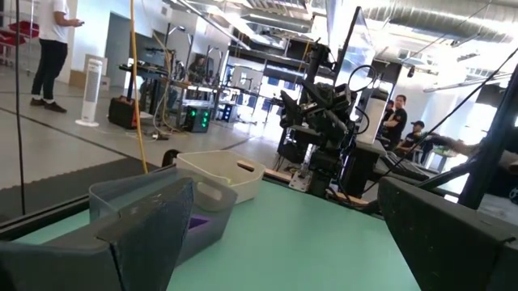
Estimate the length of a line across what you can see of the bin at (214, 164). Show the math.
True size ≈ 20.0 cm
Opposite edges: (181, 153), (259, 188)
Size in the image = √((259 − 181)² + (188 − 153)²) = 85 px
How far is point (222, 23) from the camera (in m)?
5.03
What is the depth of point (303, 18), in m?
4.73
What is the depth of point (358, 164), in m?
1.15
